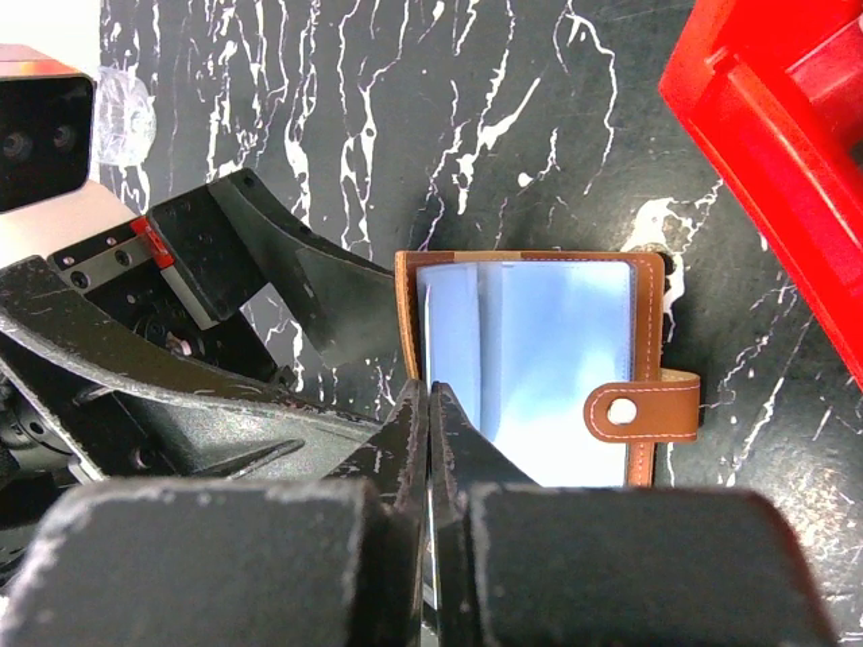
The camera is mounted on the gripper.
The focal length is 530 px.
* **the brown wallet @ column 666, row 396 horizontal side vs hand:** Right
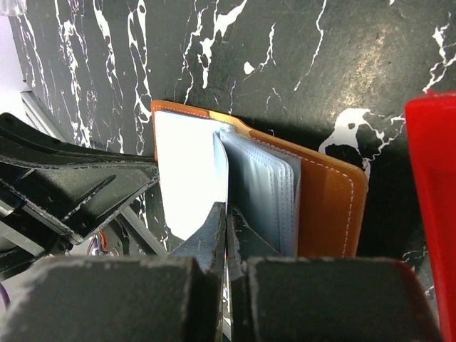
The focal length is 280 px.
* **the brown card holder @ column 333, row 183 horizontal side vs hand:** Right
